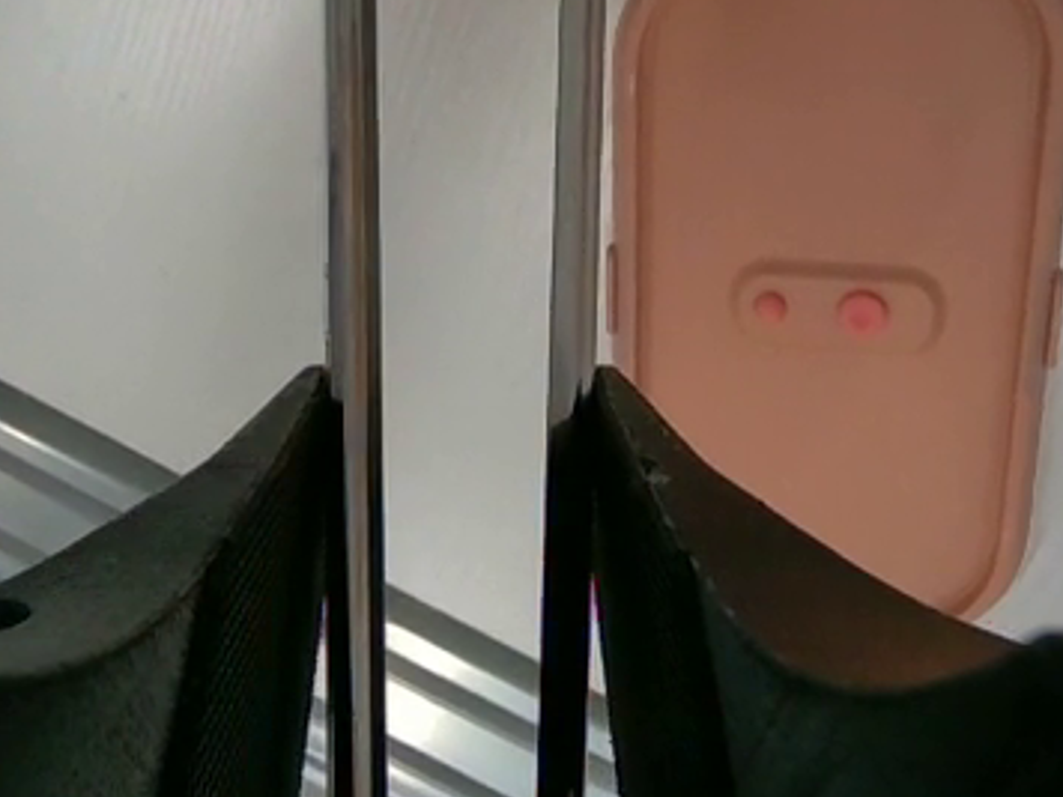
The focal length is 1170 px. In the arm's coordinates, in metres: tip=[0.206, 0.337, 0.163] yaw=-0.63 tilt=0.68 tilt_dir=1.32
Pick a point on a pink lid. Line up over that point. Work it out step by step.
Pink lid: at (849, 73)
Spot straight below the gripper: (638, 169)
Offset right in the picture: about 0.047 m
Offset up in the picture: about 0.026 m
Picture right, in the arm's axes = (cos(yaw), sin(yaw)) = (cos(-0.63), sin(-0.63)) = (0.808, -0.589)
Picture up, in the arm's axes = (-sin(yaw), cos(yaw)) = (0.589, 0.808)
Move = offset right * picture right + offset up * picture up = 0.047 * (0.808, -0.589) + 0.026 * (0.589, 0.808) = (0.053, -0.007) m
Target = tip + move = (0.206, 0.337) + (0.053, -0.007) = (0.259, 0.330) m
Length of the move = sqrt(0.053^2 + (-0.007)^2) = 0.053 m
Lined up before the move (within 0.02 m)? 0.053 >= 0.02, so no
